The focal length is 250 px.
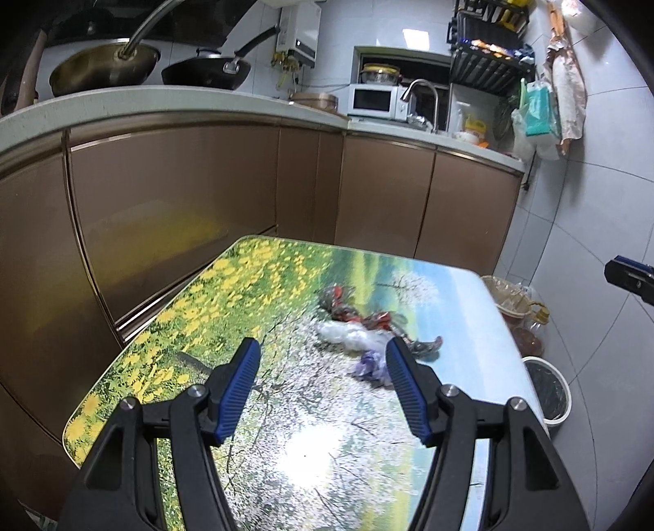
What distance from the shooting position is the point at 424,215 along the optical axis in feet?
3.754

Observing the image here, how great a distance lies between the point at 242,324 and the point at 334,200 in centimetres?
101.6

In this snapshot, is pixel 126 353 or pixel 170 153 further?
pixel 170 153

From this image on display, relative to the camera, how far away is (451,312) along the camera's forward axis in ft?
1.303

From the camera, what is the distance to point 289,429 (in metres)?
0.214

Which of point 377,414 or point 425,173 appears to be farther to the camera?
point 425,173

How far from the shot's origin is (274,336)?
327 millimetres

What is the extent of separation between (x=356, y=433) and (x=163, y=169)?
1.580 feet

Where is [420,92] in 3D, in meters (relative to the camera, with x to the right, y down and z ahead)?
(0.696, -1.310, 1.352)

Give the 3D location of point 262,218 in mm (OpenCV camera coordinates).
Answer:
(-177, -163, 699)

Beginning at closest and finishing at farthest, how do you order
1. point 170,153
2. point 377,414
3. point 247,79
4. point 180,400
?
point 180,400 → point 377,414 → point 170,153 → point 247,79

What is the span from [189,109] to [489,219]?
124.9cm

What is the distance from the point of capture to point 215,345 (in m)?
0.300

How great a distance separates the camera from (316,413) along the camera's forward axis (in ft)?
0.765

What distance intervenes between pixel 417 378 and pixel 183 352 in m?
0.300

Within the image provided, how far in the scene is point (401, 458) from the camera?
0.188 m

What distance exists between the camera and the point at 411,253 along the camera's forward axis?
1.261 m

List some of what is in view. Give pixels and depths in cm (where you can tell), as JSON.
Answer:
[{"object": "small desk", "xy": [252, 286], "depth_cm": 42.2}, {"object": "crumpled clear plastic wrapper", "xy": [347, 333]}, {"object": "small purple wrapper", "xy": [370, 364], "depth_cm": 26.4}]
